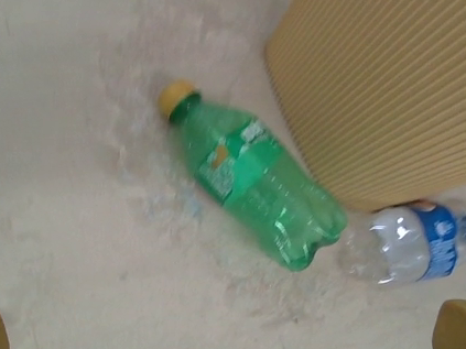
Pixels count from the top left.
How far do the fingertips need to slide left or right to match up with the green bottle near <235, 157>? Give it in mm.
right: 12 mm
Is the green bottle near <235, 157> still farther away than 100 mm along the line the tool tip is pointing?
A: Yes
B: No
A
